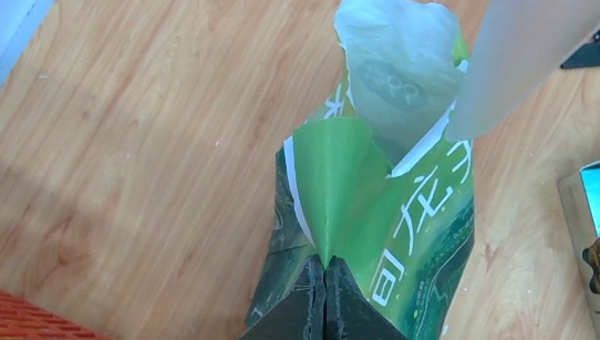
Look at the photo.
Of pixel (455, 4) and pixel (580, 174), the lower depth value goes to pixel (580, 174).
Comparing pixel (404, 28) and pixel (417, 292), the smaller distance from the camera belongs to pixel (404, 28).
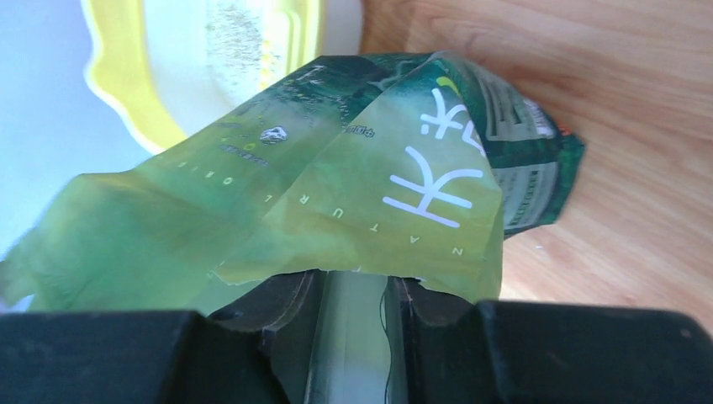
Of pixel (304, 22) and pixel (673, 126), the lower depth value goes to pixel (673, 126).
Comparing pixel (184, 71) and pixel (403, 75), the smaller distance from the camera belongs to pixel (403, 75).
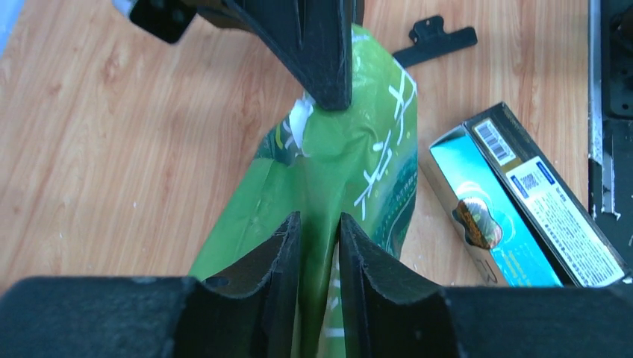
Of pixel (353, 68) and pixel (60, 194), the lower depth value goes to pixel (353, 68).
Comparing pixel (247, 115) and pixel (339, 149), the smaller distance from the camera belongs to pixel (339, 149).
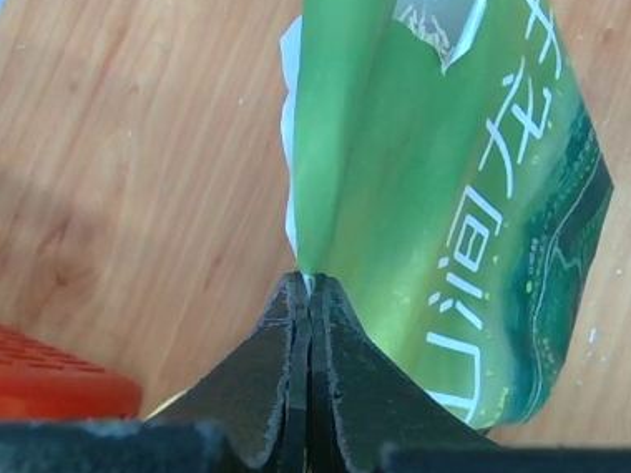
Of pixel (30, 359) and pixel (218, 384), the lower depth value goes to pixel (218, 384).
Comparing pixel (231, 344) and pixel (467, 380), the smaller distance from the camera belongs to pixel (467, 380).
